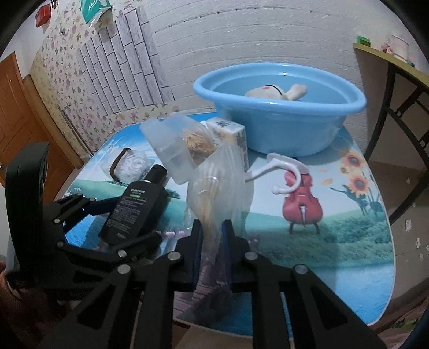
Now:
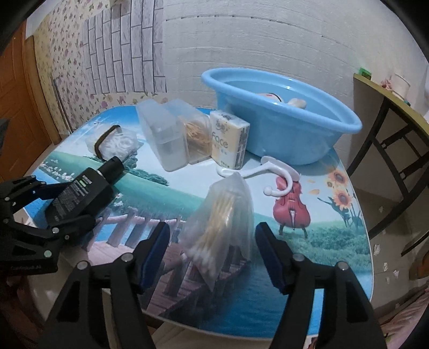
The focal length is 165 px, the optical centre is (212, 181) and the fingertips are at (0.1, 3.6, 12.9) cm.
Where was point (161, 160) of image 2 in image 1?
[171, 174]
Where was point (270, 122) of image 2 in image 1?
[268, 120]
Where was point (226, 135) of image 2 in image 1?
[224, 142]
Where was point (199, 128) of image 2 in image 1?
[201, 138]
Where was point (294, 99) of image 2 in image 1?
[294, 86]
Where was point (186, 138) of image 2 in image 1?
[189, 150]
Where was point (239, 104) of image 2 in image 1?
[233, 109]
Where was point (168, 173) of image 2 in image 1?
[179, 186]
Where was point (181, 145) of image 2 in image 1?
[186, 158]
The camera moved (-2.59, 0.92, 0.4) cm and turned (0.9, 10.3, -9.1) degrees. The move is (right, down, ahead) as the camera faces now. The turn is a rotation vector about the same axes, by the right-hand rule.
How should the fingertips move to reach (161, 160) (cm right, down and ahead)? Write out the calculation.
In image 1: (171, 174)
Lens distortion: small
Without the rotation = (171, 174) rotated by (-0.9, -10.3, 9.1) degrees = (139, 167)
Disparity in x = 139 - 161 = -22 px
Pixels from centre = 139 - 212 = -73 px
Depth = (focal length * move right - pixels from centre * move ahead) / disparity = (165 * (-2.59) - (-73) * 0.4) / (-22) = (-427.35 - (-29.2)) / (-22) = -398.15 / (-22) = 18.1 cm
Right of the camera ≈ -5.8 cm
Down from the camera ≈ -2.4 cm
Offset = (right, down, depth) - fingertips = (-5.8, -2.4, 18.1) - (0.1, 3.6, 12.9) = (-5.9, -6.0, 5.2) cm
Would closing now pinch that exact spot? no
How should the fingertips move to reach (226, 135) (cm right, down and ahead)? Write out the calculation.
In image 1: (224, 142)
Lens distortion: small
Without the rotation = (224, 142) rotated by (-0.9, -10.3, 9.1) degrees = (200, 145)
Disparity in x = 200 - 226 = -26 px
Pixels from centre = 200 - 212 = -12 px
Depth = (focal length * move right - pixels from centre * move ahead) / disparity = (165 * (-2.59) - (-12) * 0.4) / (-26) = (-427.35 - (-4.8)) / (-26) = -422.55 / (-26) = 16.3 cm
Right of the camera = (x - centre x) * depth / focal length = (226 - 212) * 16.3 / 165 = 1.4 cm
Down from the camera = (y - centre y) * depth / focal length = (135 - 181) * 16.3 / 165 = -4.5 cm
Offset = (right, down, depth) - fingertips = (1.4, -4.5, 16.3) - (0.1, 3.6, 12.9) = (1.3, -8.1, 3.4) cm
Would closing now pinch that exact spot? no
